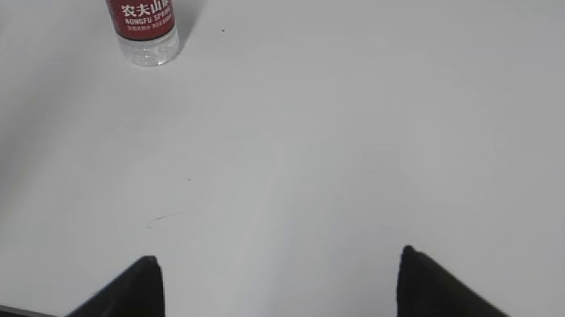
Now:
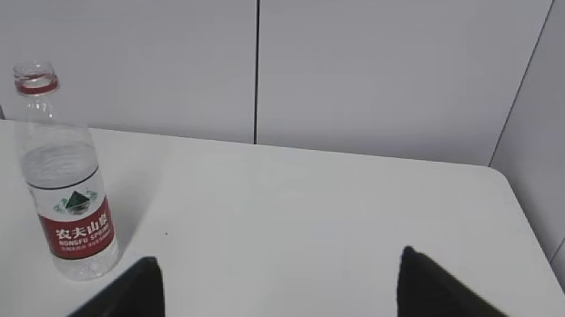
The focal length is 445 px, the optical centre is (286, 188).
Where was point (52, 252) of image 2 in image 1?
[118, 33]
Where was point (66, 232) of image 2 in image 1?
[131, 8]
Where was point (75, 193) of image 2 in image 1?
out of view
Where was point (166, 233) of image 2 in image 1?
[223, 31]
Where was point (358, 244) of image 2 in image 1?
[418, 50]
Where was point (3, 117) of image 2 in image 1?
out of view
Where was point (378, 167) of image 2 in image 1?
out of view
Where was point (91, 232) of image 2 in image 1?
[154, 11]
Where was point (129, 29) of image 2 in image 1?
out of view
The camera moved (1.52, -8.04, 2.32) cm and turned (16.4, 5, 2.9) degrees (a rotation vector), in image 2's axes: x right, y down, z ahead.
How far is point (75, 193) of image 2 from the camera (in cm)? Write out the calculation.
Same point in image 1: out of view, so can't triangulate
Estimated depth ≈ 41.0 cm
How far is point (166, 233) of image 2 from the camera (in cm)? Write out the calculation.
Same point in image 1: (223, 31)
Lens distortion: small
Corrected for the turn = (223, 31) rotated by (-16.4, -5, -2.9) degrees = (183, 167)
Shift in y = 167 - 233 = -66 px
Pixels from centre = 167 - 188 = -21 px
Depth = (focal length · move down - pixels from centre · move ahead) / shift = (445 · (-8.04) - (-21) · 2.32) / (-66) = (-3577.8 - (-48.72)) / (-66) = -3529.08 / (-66) = 53.5 cm
